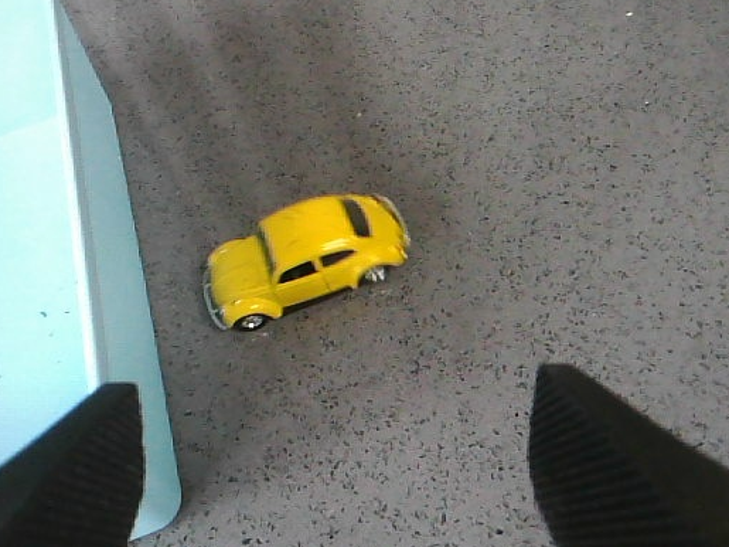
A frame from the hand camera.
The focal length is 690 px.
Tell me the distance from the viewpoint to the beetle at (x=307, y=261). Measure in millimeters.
approx. 337 mm
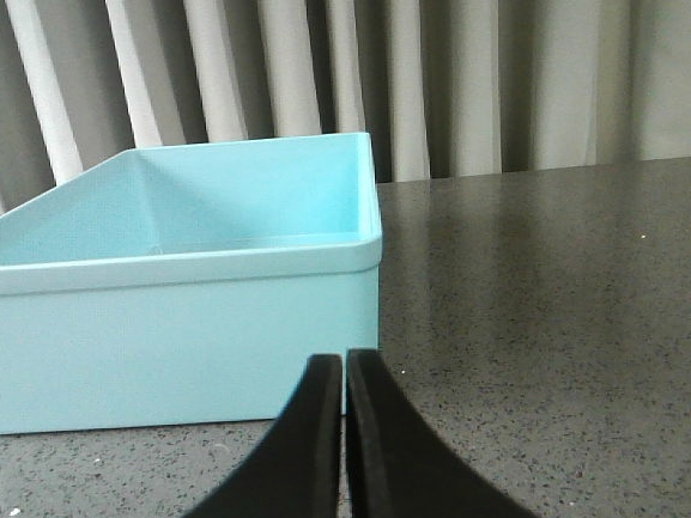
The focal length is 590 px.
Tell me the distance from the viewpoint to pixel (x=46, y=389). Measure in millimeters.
approx. 313 mm
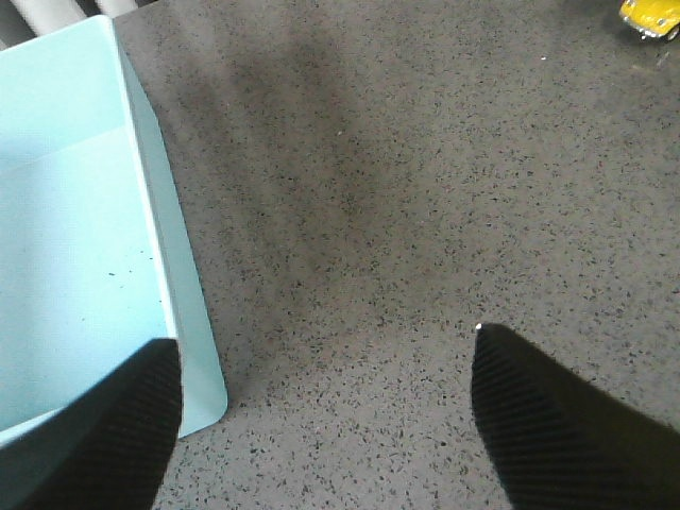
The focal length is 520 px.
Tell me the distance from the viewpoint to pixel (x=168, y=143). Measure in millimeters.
approx. 469 mm
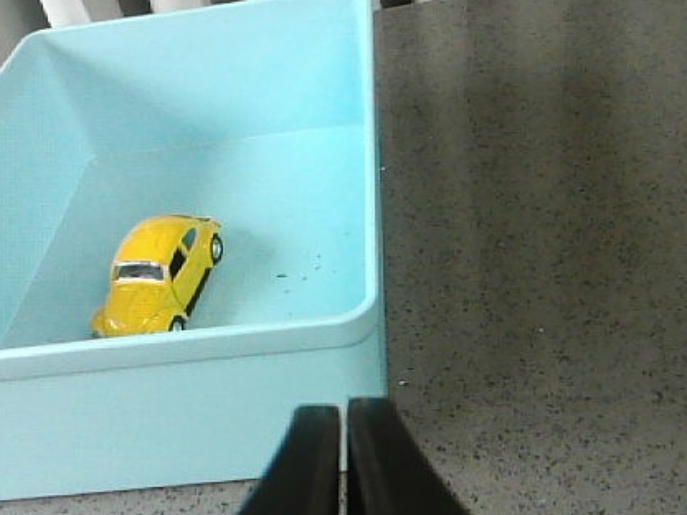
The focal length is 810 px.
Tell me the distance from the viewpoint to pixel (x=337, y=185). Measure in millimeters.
approx. 532 mm
